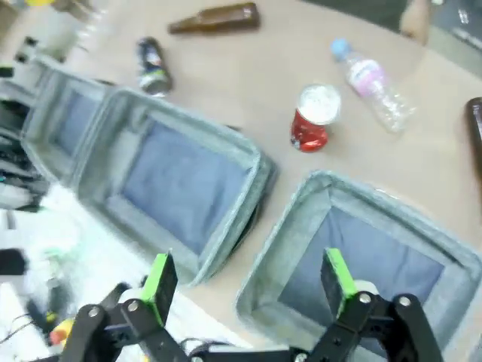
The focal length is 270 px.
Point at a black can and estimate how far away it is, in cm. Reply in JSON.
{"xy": [154, 77], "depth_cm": 46.6}
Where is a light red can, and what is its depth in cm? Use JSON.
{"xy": [320, 101], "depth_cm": 29.1}
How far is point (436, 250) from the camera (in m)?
0.306
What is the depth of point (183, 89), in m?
0.497
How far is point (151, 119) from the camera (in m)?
0.488
